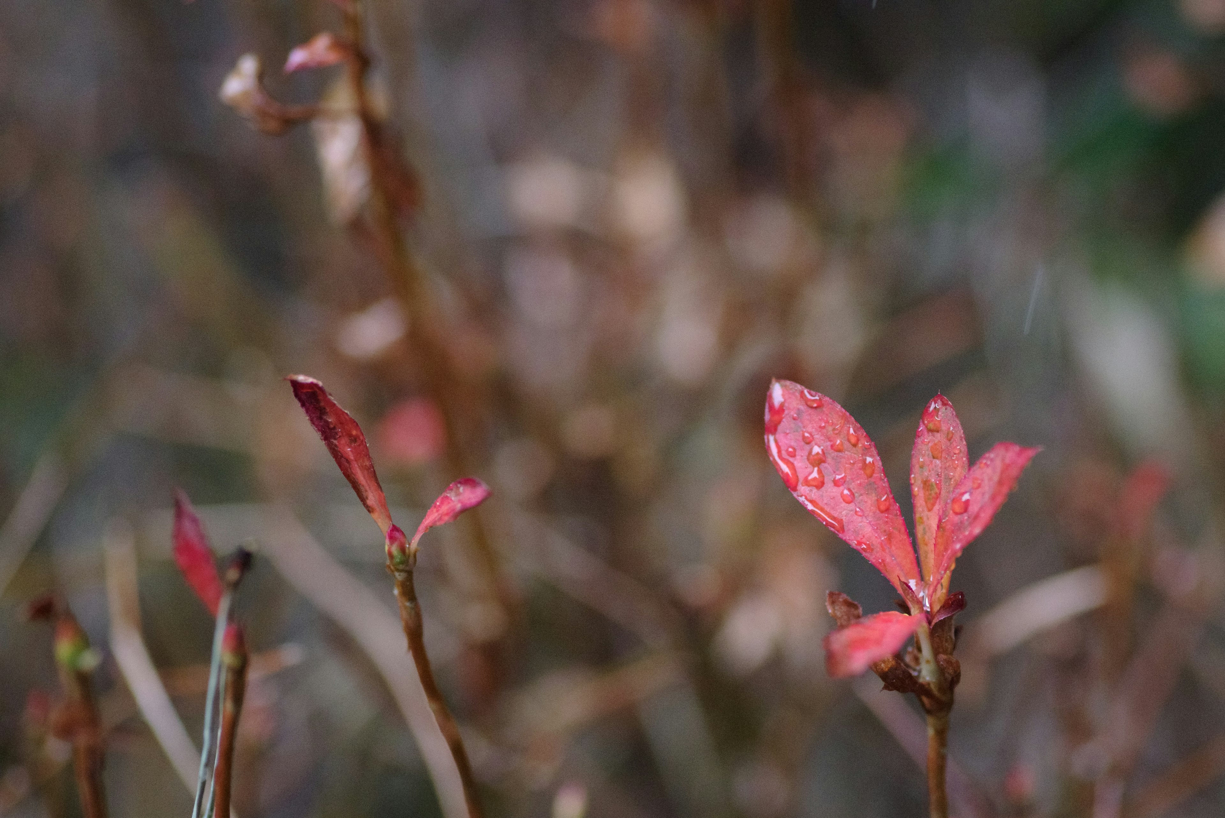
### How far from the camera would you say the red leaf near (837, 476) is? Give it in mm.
Approx. 146 mm

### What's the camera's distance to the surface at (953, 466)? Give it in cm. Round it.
Approx. 14 cm

